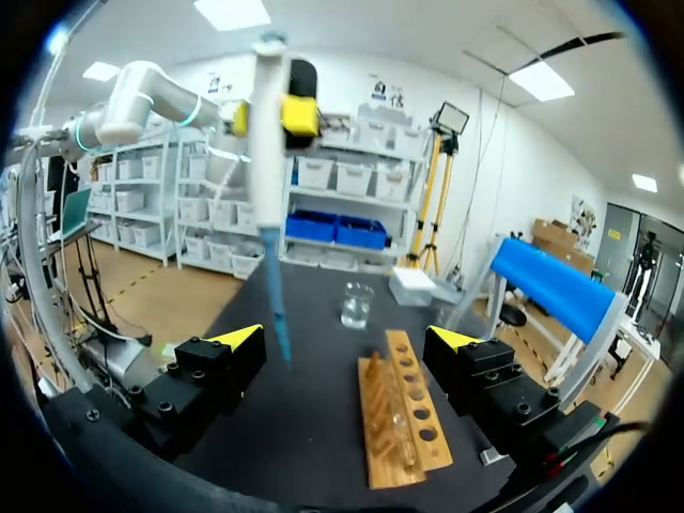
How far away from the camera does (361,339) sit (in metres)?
0.45

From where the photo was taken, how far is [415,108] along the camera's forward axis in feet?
6.75

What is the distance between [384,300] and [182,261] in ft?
7.60

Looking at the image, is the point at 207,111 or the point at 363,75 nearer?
the point at 207,111

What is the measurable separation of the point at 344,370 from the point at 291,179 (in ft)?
5.59

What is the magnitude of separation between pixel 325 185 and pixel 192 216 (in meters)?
1.35

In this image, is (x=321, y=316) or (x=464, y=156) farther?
(x=464, y=156)

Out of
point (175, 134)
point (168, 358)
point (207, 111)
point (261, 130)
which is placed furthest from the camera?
point (175, 134)

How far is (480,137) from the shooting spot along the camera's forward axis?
7.026ft

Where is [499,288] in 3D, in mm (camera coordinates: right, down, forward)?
(319, 81, 387)

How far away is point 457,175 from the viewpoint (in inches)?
89.69

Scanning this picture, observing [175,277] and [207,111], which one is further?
[175,277]

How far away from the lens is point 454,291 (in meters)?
0.65

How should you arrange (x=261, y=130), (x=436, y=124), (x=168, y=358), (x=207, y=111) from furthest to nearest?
(x=436, y=124), (x=168, y=358), (x=207, y=111), (x=261, y=130)

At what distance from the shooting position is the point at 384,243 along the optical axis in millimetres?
1865

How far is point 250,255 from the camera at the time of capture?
2029 mm

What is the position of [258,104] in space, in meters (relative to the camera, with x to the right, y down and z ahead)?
(-0.053, -0.087, 0.107)

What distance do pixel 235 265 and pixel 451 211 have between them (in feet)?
7.72

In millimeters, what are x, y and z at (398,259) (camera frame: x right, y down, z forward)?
(553, 107, 2385)

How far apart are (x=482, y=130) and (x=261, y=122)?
2.97m

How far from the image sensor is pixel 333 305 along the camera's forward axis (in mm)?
564

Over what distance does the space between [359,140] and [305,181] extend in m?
0.57

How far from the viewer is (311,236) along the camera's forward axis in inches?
72.57
